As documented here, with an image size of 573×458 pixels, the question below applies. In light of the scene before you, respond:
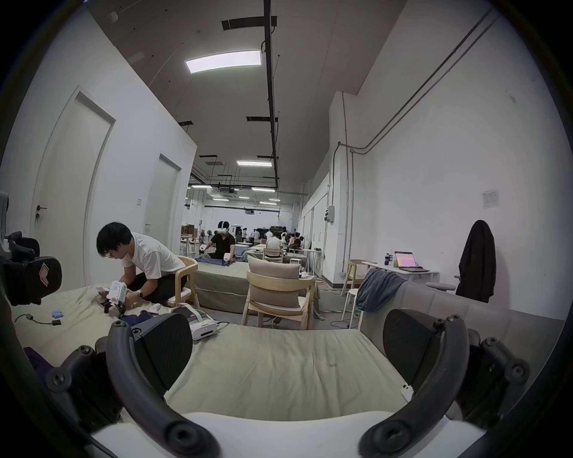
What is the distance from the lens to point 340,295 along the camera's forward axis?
294.2cm

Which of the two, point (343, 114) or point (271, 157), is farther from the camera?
point (271, 157)

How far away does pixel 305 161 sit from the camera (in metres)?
8.27

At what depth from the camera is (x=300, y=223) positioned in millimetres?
7967

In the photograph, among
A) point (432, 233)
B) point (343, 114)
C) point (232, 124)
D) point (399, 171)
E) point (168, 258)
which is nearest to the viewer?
point (168, 258)

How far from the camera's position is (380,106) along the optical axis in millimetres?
2617

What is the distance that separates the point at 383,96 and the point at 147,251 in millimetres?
4420

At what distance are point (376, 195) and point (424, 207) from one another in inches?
55.18

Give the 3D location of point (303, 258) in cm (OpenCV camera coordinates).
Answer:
(52.9, 88.1, 512.1)

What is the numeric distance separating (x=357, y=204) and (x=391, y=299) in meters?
3.19

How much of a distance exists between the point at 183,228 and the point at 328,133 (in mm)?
6761

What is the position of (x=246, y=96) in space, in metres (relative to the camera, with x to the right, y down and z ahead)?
(-1.234, -4.151, 4.125)

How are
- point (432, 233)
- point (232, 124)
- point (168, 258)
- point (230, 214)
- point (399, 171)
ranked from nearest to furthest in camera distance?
1. point (168, 258)
2. point (432, 233)
3. point (399, 171)
4. point (232, 124)
5. point (230, 214)

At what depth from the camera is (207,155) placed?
315.63 inches

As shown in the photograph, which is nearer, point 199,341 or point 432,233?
point 199,341

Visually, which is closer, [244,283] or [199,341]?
[199,341]

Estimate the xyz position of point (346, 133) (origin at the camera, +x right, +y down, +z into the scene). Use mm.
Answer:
(1484, -2393, 3626)

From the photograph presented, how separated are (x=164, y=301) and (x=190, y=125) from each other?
23.628ft

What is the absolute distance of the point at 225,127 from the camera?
18.951ft

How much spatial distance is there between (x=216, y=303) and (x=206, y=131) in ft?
23.05

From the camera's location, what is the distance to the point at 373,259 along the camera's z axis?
301.1 cm

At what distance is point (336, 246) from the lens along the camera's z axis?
3560 millimetres

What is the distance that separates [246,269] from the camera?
236.6cm
